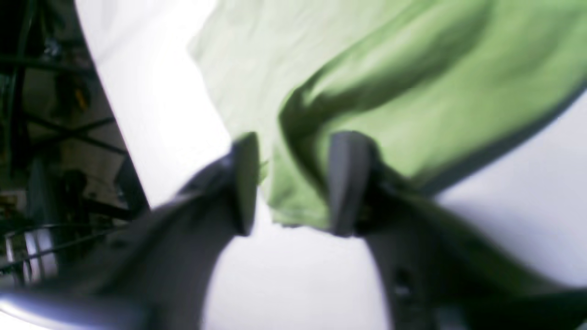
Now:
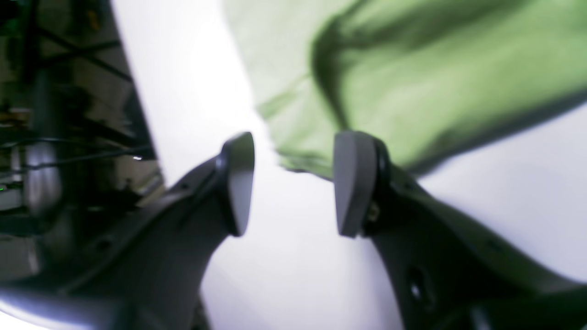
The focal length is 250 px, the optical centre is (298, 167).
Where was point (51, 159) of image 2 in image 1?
[49, 246]
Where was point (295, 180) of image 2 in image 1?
[290, 233]
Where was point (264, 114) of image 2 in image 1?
hidden
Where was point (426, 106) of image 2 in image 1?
[388, 155]
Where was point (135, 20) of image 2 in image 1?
[129, 105]
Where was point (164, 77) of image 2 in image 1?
[159, 152]
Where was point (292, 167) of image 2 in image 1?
[286, 221]
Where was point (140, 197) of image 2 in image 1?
hidden
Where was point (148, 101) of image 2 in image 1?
[144, 175]
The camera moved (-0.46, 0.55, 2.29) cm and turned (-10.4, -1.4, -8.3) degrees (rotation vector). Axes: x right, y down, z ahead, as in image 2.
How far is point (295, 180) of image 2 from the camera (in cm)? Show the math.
Same point in image 1: (290, 233)
Lens distortion: small
Corrected for the turn = (290, 233) rotated by (10.4, 1.4, 8.3) degrees = (290, 185)
Shift in x = 290 - 295 = -5 px, too small to triangulate
Estimated depth: about 21.3 cm
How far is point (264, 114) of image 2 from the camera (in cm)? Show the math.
Same point in image 1: hidden, so can't triangulate
Estimated depth: about 22.5 cm
